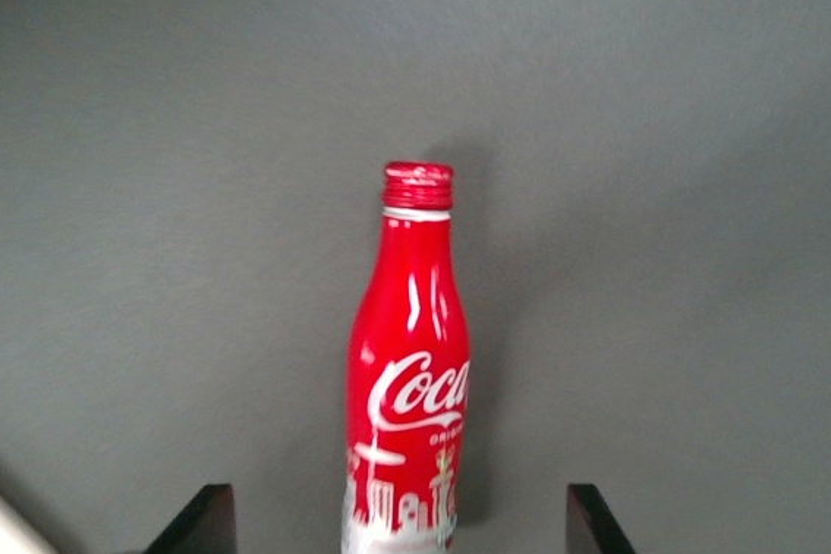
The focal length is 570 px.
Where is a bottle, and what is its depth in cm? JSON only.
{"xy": [406, 406], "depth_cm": 19.8}
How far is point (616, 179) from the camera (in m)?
0.242
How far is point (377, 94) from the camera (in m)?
0.235
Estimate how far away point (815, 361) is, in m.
0.260
